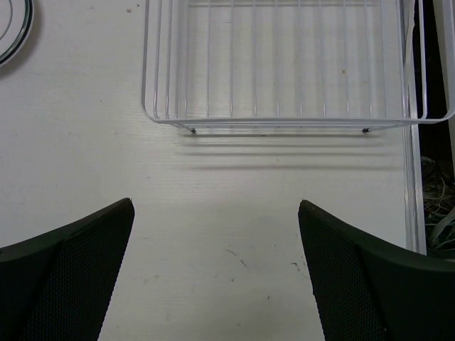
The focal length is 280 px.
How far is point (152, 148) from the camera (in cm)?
38.3
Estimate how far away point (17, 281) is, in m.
0.067
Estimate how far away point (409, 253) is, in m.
0.078
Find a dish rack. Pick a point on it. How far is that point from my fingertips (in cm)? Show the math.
Where the fingertips would meet: pixel (215, 205), depth ~ 14.9 cm
Dish rack: pixel (231, 64), depth ~ 38.9 cm
Ahead = object depth - fingertip depth = 38.9 - 14.9 = 24.0 cm
Right of the fingertips ~ 1.1 cm
Down from the fingertips ~ -17.1 cm
Total distance = sqrt(ahead**2 + right**2 + down**2) = sqrt(24.0**2 + 1.1**2 + (-17.1)**2) = 29.5 cm
